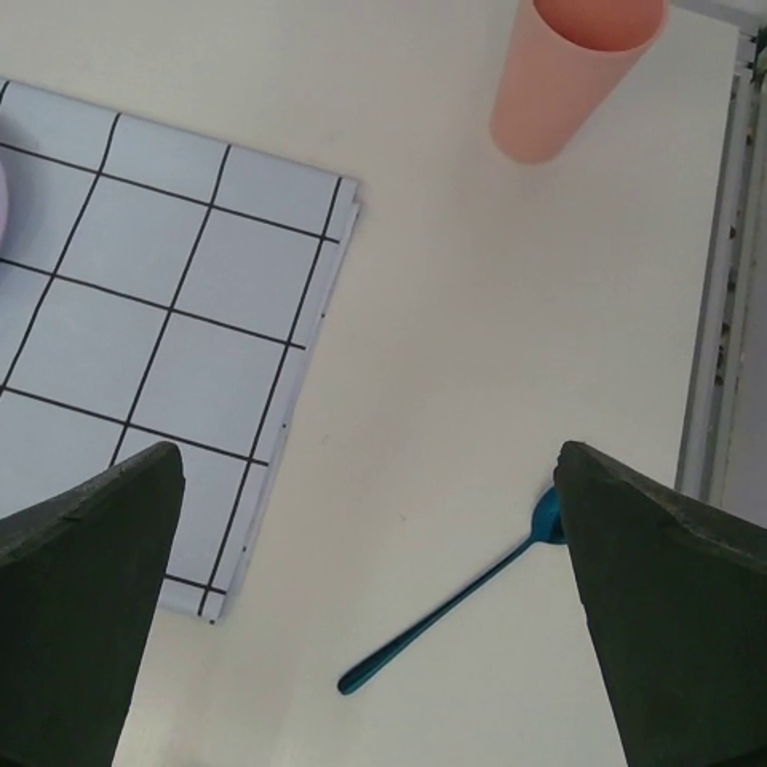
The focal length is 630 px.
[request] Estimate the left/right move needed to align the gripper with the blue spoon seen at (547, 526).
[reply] 4.5 in right
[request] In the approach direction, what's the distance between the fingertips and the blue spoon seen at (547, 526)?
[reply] Approx. 4.0 in
